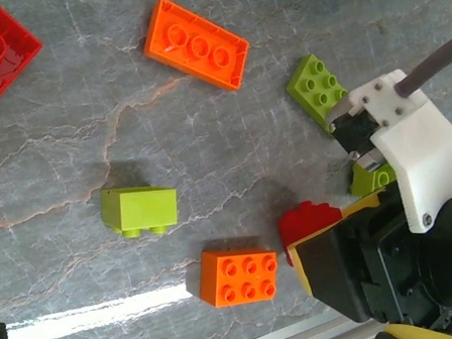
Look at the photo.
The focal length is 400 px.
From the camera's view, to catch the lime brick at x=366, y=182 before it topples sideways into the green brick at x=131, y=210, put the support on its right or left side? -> Left.
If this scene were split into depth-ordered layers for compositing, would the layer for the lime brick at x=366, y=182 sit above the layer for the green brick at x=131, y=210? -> No.
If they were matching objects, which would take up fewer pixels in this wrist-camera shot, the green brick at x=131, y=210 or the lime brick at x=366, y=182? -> The lime brick.
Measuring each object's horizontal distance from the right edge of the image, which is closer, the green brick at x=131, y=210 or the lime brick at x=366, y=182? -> The lime brick.
